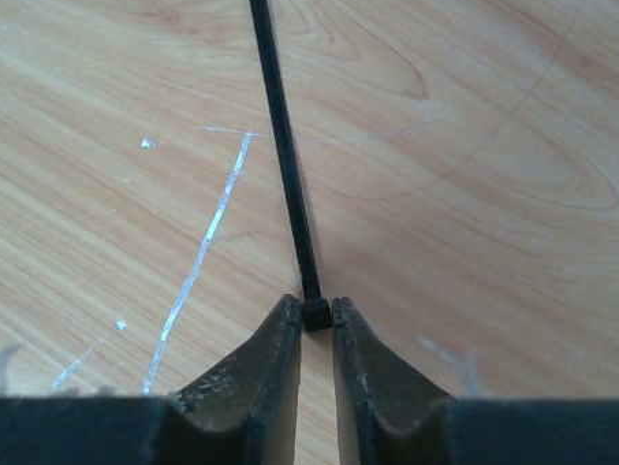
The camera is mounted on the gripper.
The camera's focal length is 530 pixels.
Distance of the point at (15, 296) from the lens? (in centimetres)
15.8 cm
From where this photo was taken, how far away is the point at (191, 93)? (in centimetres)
15.3 cm
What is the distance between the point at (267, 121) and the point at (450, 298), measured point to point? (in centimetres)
7.3 cm
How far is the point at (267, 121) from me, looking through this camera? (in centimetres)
15.2 cm
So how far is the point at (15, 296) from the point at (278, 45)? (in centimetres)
10.6 cm
